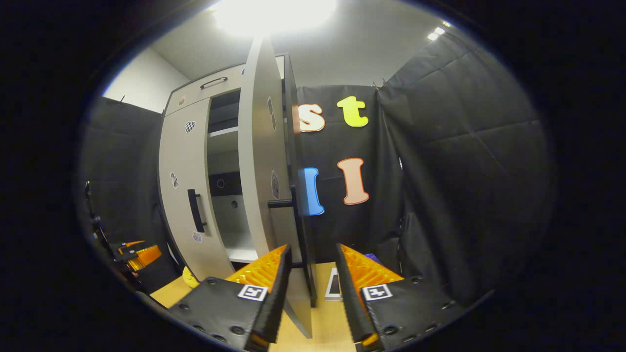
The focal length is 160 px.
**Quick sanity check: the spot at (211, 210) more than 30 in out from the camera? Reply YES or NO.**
NO

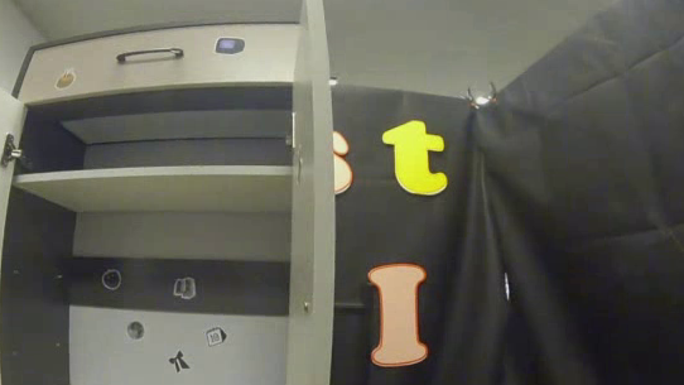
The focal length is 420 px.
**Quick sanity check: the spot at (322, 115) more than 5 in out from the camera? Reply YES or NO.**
YES

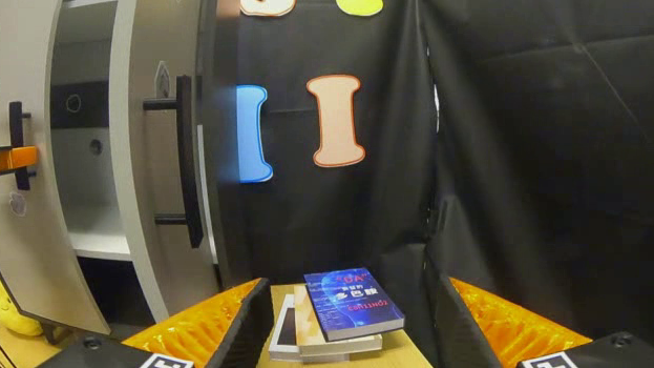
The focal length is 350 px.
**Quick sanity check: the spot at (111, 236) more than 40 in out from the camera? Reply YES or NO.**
NO

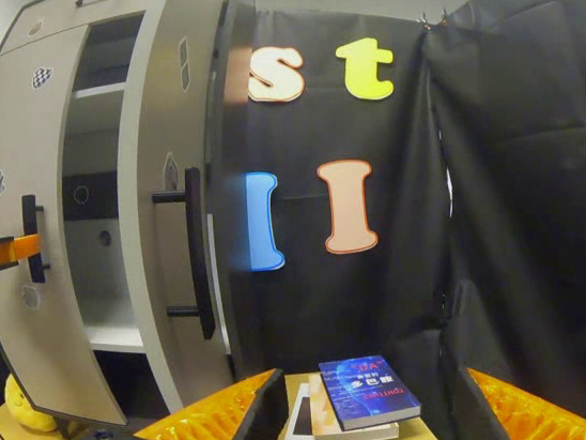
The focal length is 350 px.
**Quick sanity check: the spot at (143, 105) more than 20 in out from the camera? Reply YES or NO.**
NO

